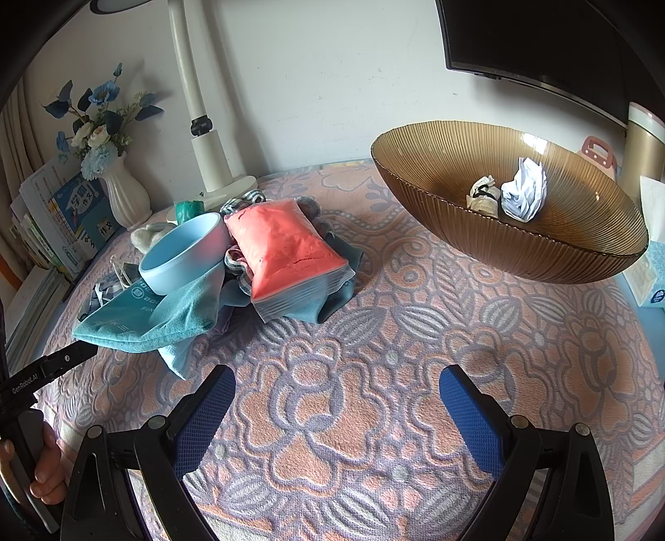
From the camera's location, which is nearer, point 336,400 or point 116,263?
point 336,400

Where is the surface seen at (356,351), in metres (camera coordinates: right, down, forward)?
(0.013, 0.034, 0.152)

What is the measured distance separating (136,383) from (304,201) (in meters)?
0.201

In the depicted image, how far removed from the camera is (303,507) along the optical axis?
9.4cm

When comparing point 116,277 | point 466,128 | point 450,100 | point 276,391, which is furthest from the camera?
point 450,100

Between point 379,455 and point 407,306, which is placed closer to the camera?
point 379,455

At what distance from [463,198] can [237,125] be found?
383mm

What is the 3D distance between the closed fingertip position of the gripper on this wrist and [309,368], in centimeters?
2.8

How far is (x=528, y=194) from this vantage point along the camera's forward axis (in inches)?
7.14

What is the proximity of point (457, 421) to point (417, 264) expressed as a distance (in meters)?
0.127

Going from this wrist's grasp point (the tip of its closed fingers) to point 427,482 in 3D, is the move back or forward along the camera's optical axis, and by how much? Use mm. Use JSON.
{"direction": "back", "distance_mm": 37}

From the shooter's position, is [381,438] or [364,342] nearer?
[381,438]

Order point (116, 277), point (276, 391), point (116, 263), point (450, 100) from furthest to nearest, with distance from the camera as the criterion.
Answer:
point (450, 100) → point (116, 277) → point (116, 263) → point (276, 391)

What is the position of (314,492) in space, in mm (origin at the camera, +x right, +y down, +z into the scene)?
(-10, 98, 99)

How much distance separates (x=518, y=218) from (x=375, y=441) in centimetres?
23.5

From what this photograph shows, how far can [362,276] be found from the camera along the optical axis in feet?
0.631

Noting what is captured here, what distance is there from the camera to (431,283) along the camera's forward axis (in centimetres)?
17.3

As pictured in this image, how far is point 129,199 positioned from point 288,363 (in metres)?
0.529

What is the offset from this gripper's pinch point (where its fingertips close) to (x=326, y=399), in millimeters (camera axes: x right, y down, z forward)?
(-6, 21, 5)

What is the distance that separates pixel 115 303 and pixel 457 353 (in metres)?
0.211

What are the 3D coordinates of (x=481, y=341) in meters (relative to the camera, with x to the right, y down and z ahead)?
(0.089, 0.028, 0.137)

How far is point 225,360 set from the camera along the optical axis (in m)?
0.163

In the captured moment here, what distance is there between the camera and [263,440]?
0.400 feet

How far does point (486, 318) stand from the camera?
0.478ft

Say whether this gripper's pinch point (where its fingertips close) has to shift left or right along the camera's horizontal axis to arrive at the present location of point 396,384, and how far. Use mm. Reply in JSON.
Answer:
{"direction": "right", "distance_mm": 33}

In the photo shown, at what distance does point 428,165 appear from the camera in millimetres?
254

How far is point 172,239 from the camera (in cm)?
16.4
